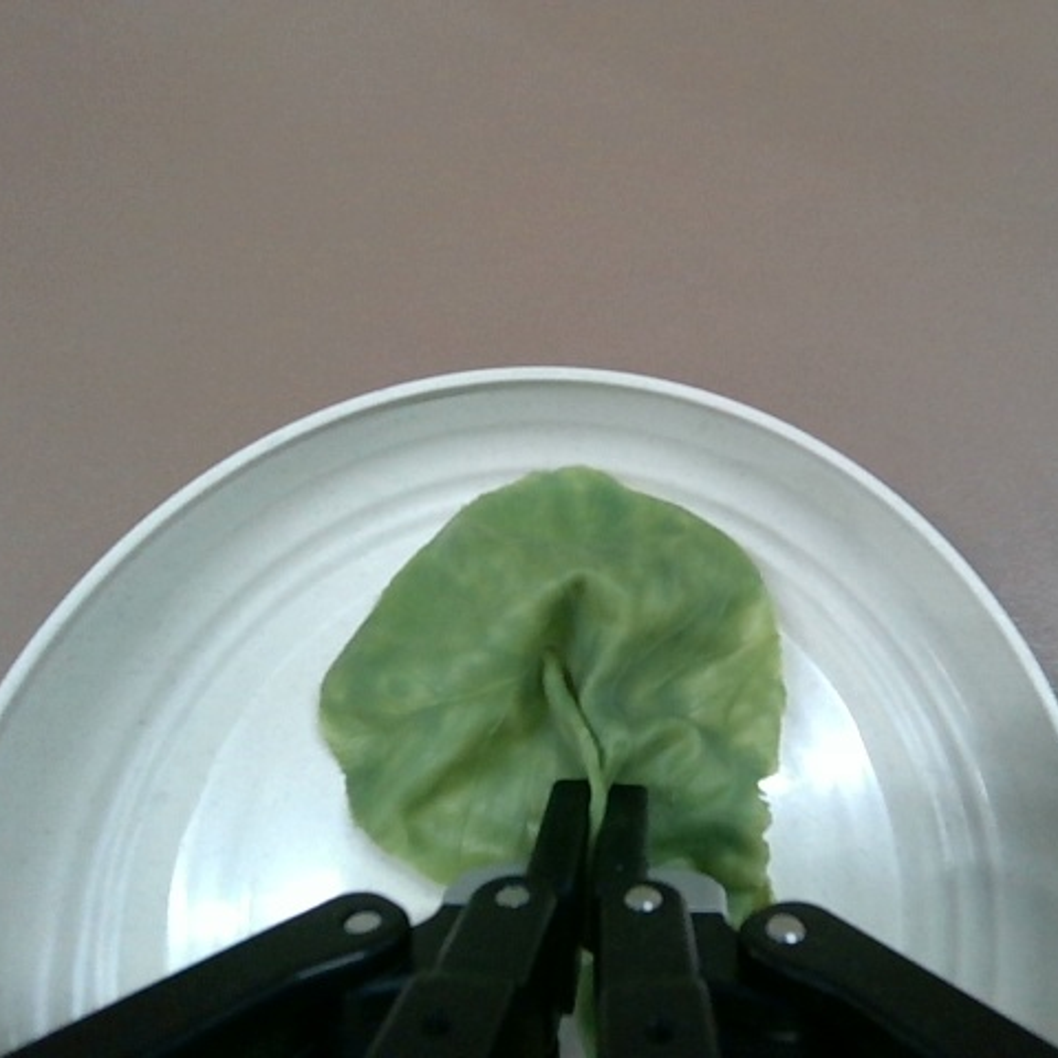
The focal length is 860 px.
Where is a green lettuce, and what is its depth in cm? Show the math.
Location: (580, 629)
Opposite edges: (341, 656), (783, 705)
Apparent size = sqrt((783 - 341)^2 + (705 - 656)^2) = 445 px
Real size ≈ 8.7 cm
Depth = focal length * real size / apparent size = 860 * 8.7 / 445 = 16.8 cm
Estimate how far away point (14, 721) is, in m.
0.155
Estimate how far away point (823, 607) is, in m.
0.184
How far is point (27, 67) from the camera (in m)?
0.238
